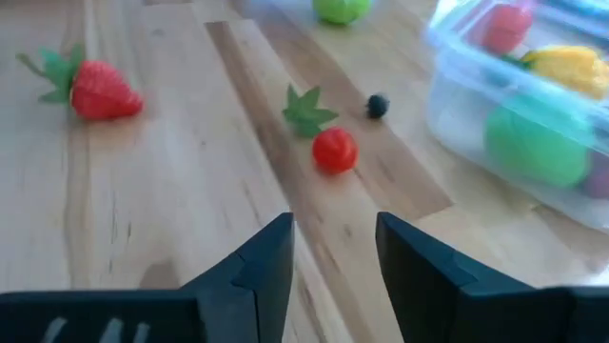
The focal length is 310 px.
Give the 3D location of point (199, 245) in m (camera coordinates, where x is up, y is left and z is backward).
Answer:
(-0.032, 0.049, -0.140)

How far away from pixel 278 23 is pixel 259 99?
11.2cm

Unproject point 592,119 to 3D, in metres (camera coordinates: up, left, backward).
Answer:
(0.023, -0.122, -0.131)

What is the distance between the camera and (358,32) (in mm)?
286

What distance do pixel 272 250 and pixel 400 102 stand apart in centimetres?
18.2

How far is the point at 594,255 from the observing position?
0.532ft

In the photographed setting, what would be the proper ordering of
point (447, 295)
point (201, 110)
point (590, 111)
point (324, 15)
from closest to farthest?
1. point (447, 295)
2. point (590, 111)
3. point (201, 110)
4. point (324, 15)

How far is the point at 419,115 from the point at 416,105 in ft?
0.037

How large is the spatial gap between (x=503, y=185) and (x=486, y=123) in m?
0.043

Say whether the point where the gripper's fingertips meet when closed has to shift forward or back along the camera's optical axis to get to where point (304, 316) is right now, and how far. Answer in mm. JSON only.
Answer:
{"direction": "forward", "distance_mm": 19}

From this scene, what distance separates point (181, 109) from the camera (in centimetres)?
19.4

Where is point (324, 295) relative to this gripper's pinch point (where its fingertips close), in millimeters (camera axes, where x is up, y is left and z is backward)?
(-35, 4, -25)

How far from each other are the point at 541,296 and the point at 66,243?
0.538ft

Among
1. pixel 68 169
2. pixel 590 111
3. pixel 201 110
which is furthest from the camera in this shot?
pixel 201 110

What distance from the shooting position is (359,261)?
146 millimetres

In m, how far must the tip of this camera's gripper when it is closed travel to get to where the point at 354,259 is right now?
0.044

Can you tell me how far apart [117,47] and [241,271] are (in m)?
0.235

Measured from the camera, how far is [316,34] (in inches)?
10.83

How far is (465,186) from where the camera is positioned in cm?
18.3

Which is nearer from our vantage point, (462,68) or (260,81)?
(462,68)

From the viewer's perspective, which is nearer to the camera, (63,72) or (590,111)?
(590,111)

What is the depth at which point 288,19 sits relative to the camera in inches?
11.32

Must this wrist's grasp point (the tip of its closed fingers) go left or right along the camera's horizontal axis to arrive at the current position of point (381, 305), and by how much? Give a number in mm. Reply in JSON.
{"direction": "right", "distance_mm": 21}

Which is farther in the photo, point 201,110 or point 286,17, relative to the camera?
point 286,17

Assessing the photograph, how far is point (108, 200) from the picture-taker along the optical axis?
0.148m

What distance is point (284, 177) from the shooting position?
17.0cm

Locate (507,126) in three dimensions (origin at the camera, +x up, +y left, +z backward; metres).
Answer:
(0.025, -0.106, -0.163)
